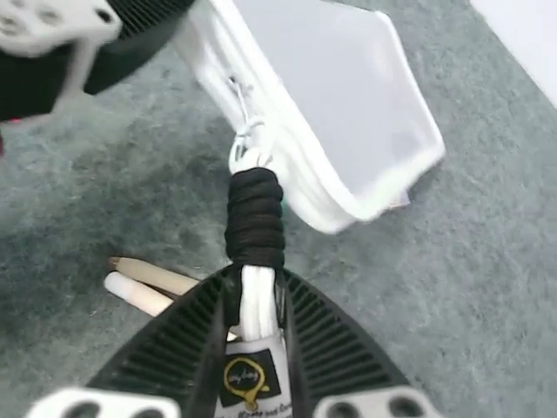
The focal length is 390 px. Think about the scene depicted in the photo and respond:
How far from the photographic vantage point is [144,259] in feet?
0.743

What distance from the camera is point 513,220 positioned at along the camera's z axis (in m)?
0.308

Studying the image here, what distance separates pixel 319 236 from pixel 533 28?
11.97 inches

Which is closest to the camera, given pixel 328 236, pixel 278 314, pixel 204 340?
pixel 204 340

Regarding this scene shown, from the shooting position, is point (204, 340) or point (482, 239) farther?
point (482, 239)

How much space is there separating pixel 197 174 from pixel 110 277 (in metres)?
0.080

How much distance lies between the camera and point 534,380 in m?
0.268

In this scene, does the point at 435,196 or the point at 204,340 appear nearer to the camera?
the point at 204,340

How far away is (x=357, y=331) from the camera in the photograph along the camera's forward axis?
3.90 inches

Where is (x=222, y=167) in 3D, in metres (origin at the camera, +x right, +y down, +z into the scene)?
(-0.042, -0.027, 0.257)

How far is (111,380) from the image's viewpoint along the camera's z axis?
79 mm

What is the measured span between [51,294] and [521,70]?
0.430 meters

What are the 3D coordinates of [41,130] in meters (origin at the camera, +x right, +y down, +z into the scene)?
(-0.146, -0.047, 0.235)

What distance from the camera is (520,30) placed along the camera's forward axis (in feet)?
1.232

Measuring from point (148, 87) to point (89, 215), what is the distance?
94mm

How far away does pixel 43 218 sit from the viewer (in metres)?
0.220

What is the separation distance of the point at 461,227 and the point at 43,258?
0.273 meters

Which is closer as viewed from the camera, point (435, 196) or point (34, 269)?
point (34, 269)

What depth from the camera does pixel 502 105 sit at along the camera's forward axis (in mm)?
352

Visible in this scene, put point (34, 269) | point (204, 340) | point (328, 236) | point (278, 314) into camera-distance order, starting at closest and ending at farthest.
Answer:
point (204, 340), point (278, 314), point (34, 269), point (328, 236)

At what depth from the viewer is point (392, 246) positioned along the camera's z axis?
271 mm

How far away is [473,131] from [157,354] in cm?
31.8

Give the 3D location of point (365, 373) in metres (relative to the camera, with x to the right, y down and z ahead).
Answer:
(0.017, 0.036, 0.086)
